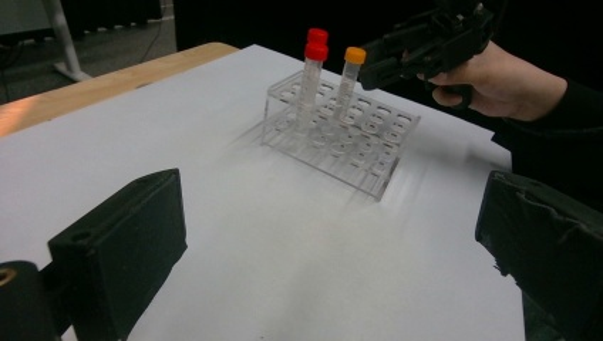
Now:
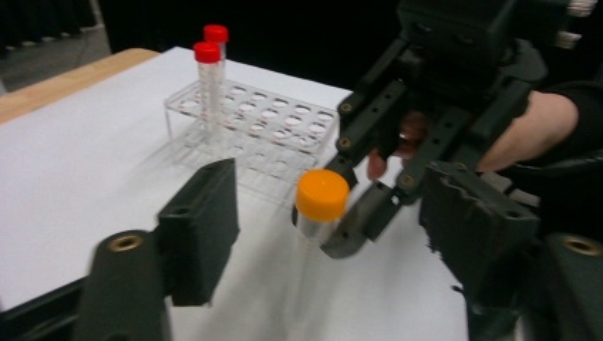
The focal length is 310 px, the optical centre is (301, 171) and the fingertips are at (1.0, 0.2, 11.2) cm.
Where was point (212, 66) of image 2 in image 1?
[317, 63]
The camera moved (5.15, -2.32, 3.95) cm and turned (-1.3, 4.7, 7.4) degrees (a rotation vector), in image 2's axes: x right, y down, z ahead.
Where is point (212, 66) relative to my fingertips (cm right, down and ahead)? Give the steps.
Same point in image 1: (317, 63)
Lens distortion: small
With the camera's turn undone = (317, 63) rotated by (1.3, -4.7, -7.4) degrees = (277, 55)
Disparity in x = 277 − 212 = 65 px
Pixels from centre = 277 − 301 = -24 px
Depth = (focal length × move right − pixels from centre × move ahead) / disparity = (310 × 5.15 − (-24) × 3.95) / 65 = (1596.5 − (-94.8)) / 65 = 1691.3 / 65 = 26.0 cm
Right of the camera = (x − centre x) × depth / focal length = (212 − 301) × 26.0 / 310 = -7.5 cm
Down from the camera = (y − centre y) × depth / focal length = (66 − 171) × 26.0 / 310 = -8.8 cm
From the fingertips = (right, down, depth) − fingertips = (-7.5, -8.8, 26.0) − (1.0, 0.2, 11.2) = (-8.5, -9.0, 14.8) cm
Between the fingers? no
